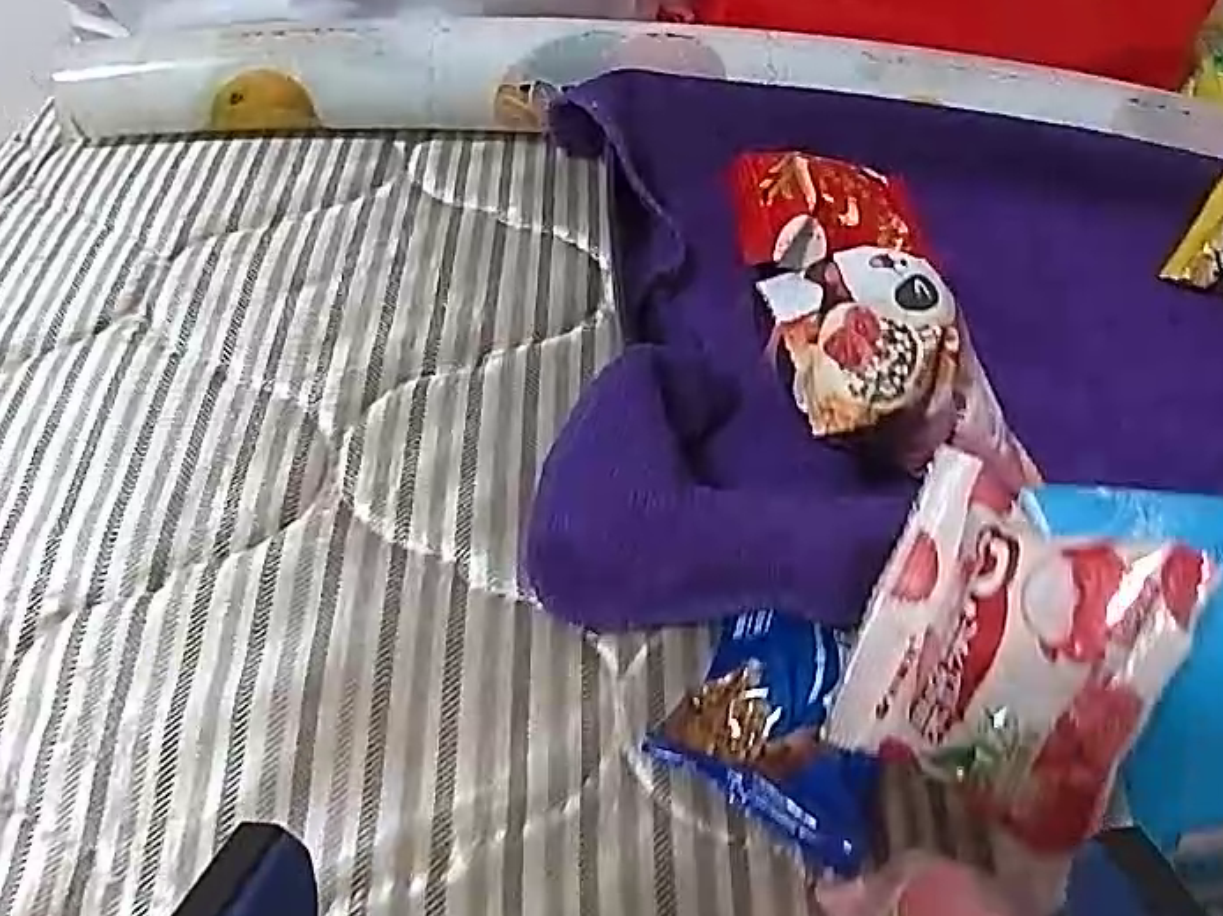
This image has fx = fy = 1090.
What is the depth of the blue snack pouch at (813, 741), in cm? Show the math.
Actual size ~ 4.4 cm
Endpoints: (708, 668), (874, 784)
Size in pixels = sqrt((874 - 708)**2 + (784 - 668)**2) = 203 px
Depth = focal length * actual size / size in pixels = 1090 * 4.4 / 203 = 23.6 cm
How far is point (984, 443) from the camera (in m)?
0.28
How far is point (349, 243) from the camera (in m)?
0.34
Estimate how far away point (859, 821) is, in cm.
21.7
